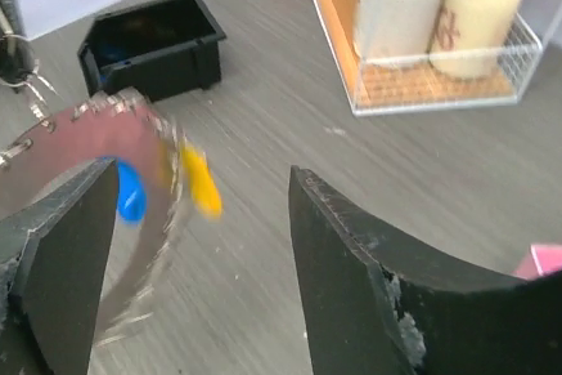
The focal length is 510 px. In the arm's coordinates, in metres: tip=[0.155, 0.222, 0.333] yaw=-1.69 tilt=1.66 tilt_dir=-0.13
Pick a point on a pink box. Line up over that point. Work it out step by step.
Pink box: pixel (547, 258)
Going straight down, the gripper lands: below the picture
Offset right in the picture ≈ 0.237 m
Offset up in the picture ≈ 0.106 m
Picture right, in the arm's axes = (cos(yaw), sin(yaw)) = (cos(-1.69), sin(-1.69)) = (-0.119, -0.993)
Picture up, in the arm's axes = (-sin(yaw), cos(yaw)) = (0.993, -0.119)
Move = offset right × picture right + offset up × picture up = 0.237 × (-0.119, -0.993) + 0.106 × (0.993, -0.119) = (0.077, -0.248) m
Goal = tip + move = (0.155, 0.222) + (0.077, -0.248) = (0.232, -0.026) m
Length of the move = √(0.077² + (-0.248)²) = 0.260 m
Lined up before the move (within 0.02 m)? 0.260 ≥ 0.02, so no
